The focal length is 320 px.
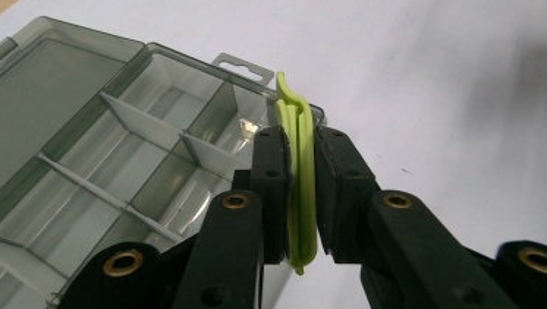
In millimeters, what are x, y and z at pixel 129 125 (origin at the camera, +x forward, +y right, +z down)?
(215, -97, -20)

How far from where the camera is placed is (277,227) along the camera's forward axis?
0.080m

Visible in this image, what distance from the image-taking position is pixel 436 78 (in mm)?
241

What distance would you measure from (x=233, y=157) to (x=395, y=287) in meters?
0.117

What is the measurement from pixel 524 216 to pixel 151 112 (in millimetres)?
253

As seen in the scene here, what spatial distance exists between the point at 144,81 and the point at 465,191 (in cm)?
22.8

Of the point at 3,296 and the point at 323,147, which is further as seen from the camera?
the point at 3,296

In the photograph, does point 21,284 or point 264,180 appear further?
point 21,284

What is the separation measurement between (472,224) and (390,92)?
0.105m

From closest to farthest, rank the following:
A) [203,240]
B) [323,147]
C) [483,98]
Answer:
[203,240] < [323,147] < [483,98]

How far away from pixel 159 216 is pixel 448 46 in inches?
9.98

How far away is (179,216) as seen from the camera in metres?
0.195

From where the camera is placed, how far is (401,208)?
0.231 ft

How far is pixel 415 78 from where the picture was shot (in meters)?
0.241

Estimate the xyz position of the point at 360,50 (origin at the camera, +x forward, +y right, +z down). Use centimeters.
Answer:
(25.7, 7.0, -8.5)

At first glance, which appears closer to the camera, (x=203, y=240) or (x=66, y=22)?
(x=203, y=240)

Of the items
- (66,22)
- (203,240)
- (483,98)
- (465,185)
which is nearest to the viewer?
(203,240)

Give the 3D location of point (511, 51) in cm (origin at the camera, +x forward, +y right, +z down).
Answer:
(25.1, 19.1, -8.2)

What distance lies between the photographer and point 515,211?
0.189 metres

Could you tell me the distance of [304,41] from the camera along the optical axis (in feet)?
0.865

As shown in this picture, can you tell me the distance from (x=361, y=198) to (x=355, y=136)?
0.479ft

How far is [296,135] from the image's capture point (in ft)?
0.314

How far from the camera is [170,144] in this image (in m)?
0.202
